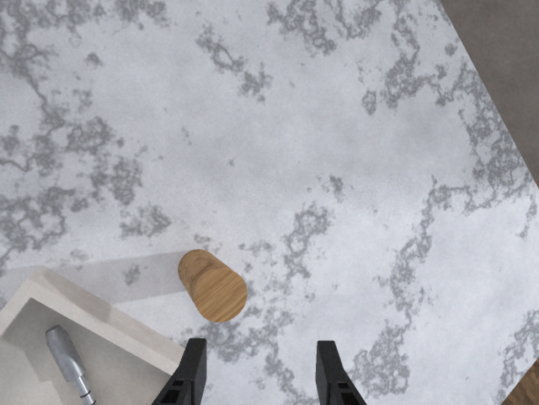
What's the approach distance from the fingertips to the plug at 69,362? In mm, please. Something like 53 mm.
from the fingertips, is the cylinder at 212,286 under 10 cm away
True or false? True.
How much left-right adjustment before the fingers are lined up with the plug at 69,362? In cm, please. My estimate is 11.5 cm left.
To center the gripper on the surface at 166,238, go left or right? Going by the photo, left.
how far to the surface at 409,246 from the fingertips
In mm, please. About 203 mm.
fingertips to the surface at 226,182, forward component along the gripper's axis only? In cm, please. Roughly 11.5 cm ahead of the tips.
